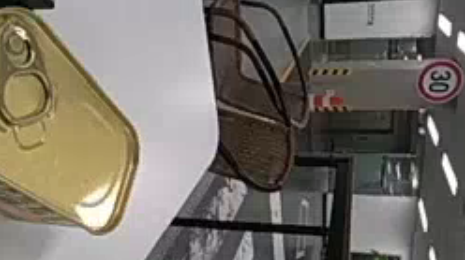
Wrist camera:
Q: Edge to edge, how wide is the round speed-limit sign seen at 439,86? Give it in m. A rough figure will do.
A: 0.42 m
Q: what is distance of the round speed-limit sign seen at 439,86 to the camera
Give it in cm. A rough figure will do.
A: 417 cm
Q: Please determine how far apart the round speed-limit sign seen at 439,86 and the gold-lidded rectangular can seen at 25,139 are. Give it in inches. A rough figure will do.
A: 179 in
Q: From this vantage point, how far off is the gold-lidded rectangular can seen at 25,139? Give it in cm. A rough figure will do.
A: 14 cm
